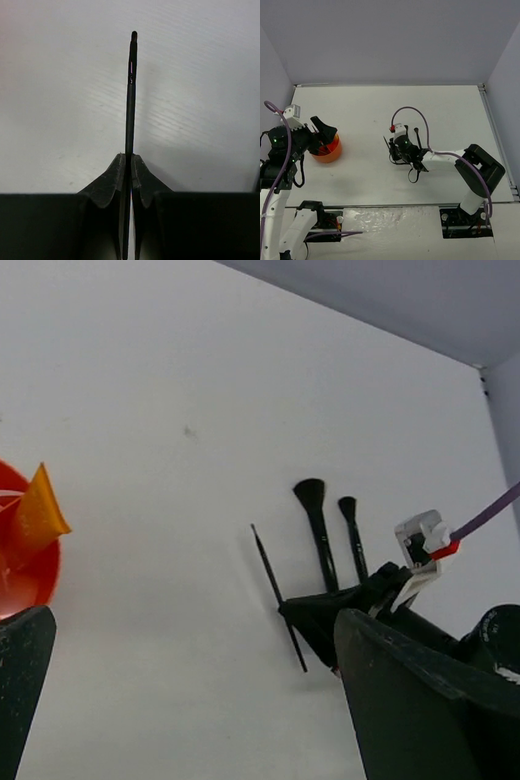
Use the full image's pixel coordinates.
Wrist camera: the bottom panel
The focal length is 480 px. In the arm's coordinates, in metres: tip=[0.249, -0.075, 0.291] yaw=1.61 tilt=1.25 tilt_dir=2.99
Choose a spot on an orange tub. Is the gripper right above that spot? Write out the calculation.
Orange tub: pixel (27, 590)
Going straight down, the gripper lands at: (32, 675)
Offset right in the picture: about -0.017 m
Offset up in the picture: about 0.061 m
Picture right, in the arm's axes = (cos(yaw), sin(yaw)) = (cos(1.61), sin(1.61)) = (-0.039, 0.999)
Picture up, in the arm's axes = (-sin(yaw), cos(yaw)) = (-0.999, -0.039)
Move = offset right * picture right + offset up * picture up = -0.017 * (-0.039, 0.999) + 0.061 * (-0.999, -0.039) = (-0.060, -0.019) m
Goal = tip + move = (0.249, -0.075) + (-0.060, -0.019) = (0.189, -0.094) m
Length of the move = sqrt((-0.060)^2 + (-0.019)^2) = 0.063 m
Lined up (within 0.02 m)? 0.063 >= 0.02, so no
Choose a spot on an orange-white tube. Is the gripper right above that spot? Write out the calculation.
Orange-white tube: pixel (36, 511)
Going straight down, the gripper lands at: (32, 675)
Offset right in the picture: about -0.031 m
Offset up in the picture: about 0.087 m
Picture right, in the arm's axes = (cos(yaw), sin(yaw)) = (cos(1.61), sin(1.61)) = (-0.039, 0.999)
Picture up, in the arm's axes = (-sin(yaw), cos(yaw)) = (-0.999, -0.039)
Move = offset right * picture right + offset up * picture up = -0.031 * (-0.039, 0.999) + 0.087 * (-0.999, -0.039) = (-0.086, -0.034) m
Goal = tip + move = (0.249, -0.075) + (-0.086, -0.034) = (0.163, -0.109) m
Length of the move = sqrt((-0.086)^2 + (-0.034)^2) = 0.092 m
Lined up (within 0.02 m)? 0.092 >= 0.02, so no
